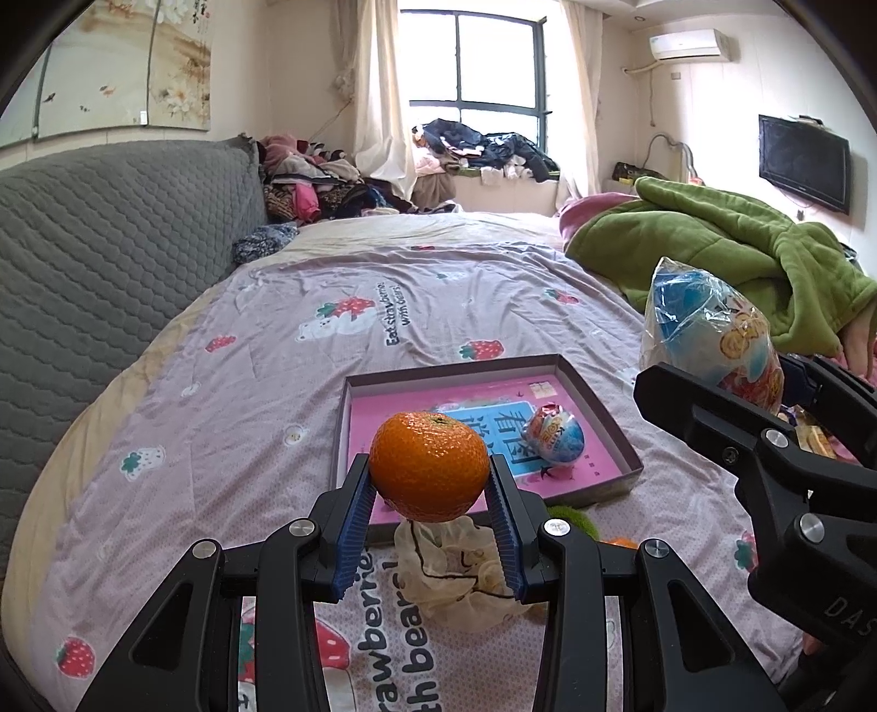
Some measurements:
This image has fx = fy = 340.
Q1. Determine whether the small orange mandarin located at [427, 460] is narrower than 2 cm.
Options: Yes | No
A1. No

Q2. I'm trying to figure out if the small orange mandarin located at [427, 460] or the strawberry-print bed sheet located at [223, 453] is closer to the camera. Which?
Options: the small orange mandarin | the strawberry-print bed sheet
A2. the small orange mandarin

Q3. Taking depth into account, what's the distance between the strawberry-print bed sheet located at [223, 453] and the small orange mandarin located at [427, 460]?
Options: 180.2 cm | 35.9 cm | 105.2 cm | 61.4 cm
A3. 35.9 cm

